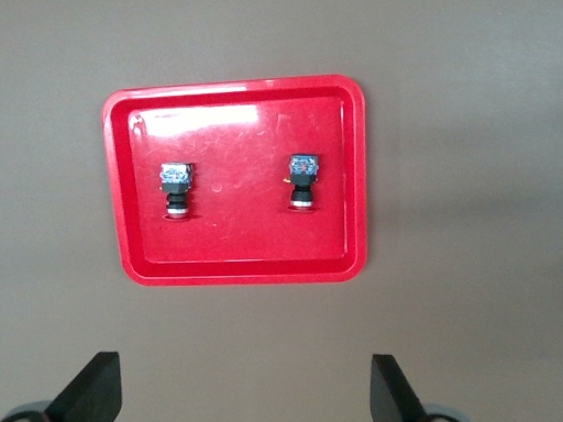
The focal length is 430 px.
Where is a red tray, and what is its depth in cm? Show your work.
Location: (239, 131)
Opposite edges: (112, 189), (364, 176)
Size in pixels = sqrt((364 - 112)^2 + (189 - 176)^2) = 252 px
True size ≈ 33.1 cm
Distance = focal length * true size / size in pixels = 430 * 33.1 / 252 = 56.5 cm
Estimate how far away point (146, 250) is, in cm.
61.1
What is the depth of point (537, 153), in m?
0.540
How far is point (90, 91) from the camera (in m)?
0.567
